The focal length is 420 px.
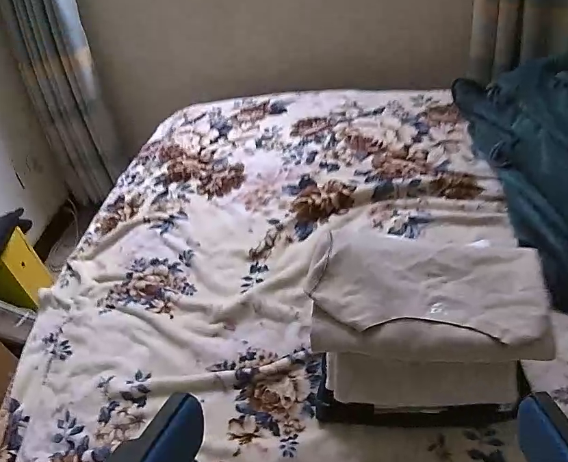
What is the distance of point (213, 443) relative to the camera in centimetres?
50.5

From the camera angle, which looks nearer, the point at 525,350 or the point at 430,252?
the point at 525,350

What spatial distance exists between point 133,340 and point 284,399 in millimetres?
290

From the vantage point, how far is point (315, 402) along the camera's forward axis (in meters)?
0.529

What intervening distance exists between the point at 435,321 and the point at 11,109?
1902 millimetres

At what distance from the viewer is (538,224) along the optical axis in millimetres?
644

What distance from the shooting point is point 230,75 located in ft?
4.767

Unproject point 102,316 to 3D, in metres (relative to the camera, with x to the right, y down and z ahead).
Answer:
(-0.342, 0.148, 0.719)

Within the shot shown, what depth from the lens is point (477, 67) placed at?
1.125 m

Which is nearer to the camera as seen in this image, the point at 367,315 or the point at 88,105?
the point at 367,315

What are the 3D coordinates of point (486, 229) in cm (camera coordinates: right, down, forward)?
(37.2, -0.8, 71.4)

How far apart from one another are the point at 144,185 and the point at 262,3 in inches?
28.56

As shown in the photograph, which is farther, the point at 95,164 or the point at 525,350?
the point at 95,164

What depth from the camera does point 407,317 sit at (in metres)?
0.422

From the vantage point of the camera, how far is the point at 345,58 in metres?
1.319

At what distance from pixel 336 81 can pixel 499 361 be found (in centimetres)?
118.9

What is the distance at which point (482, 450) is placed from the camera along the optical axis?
1.444ft
